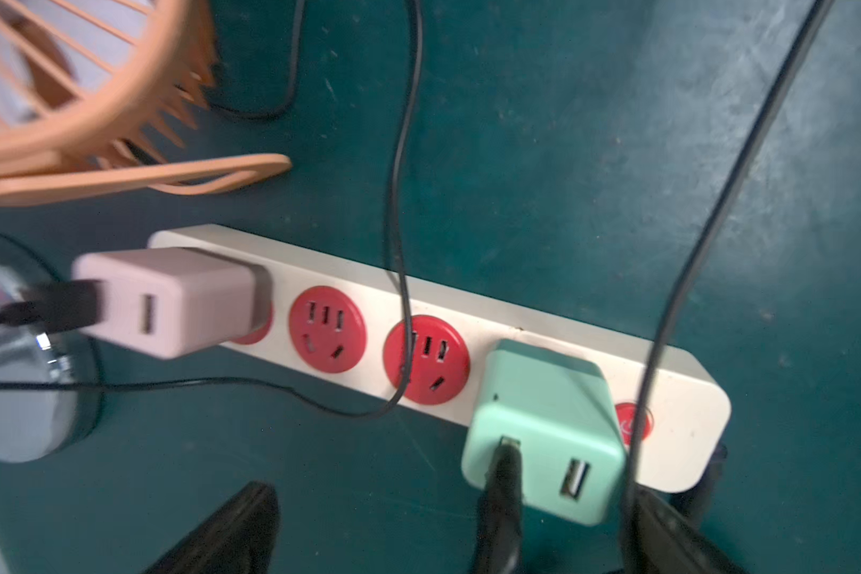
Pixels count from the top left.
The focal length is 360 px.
to point at the cream power strip near [529, 328] how must the gripper move in left right and up down
No need to be exact. Don't use digits.

right by three centimetres, then up by two centimetres

Work out how the tool tip must move in its own frame to touch the mint adapter near [546, 426]. No need to be exact. Don't use digits.

right by three centimetres, then up by two centimetres, then forward by one centimetre

from the fingertips, is the pink adapter near [175, 300] under 23 centimetres away
Write 1 for yes and 0 for no.

1

Is the cream power strip near [529, 328] beyond where the jaws end up after a 2 centimetres advance along their pointing direction? Write 1 for yes and 0 for no.

1

